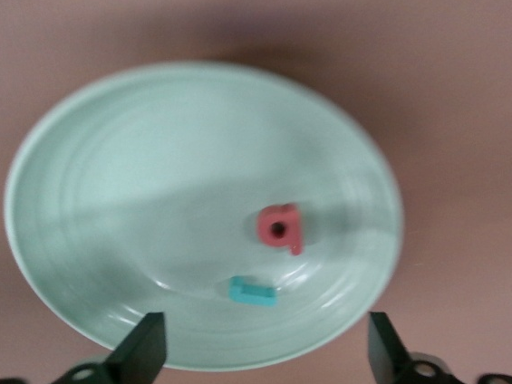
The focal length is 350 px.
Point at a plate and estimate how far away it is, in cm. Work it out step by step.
Pixel: (134, 175)
Edges: (4, 217), (401, 217)
Span in pixels = 401 - 4 = 397 px
Actual span ~ 19.1 cm
Distance from the camera = focal length * actual span / span in pixels = 350 * 19.1 / 397 = 16.8 cm
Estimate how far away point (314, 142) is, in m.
0.169
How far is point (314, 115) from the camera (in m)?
0.155
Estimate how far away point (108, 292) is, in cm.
20.3
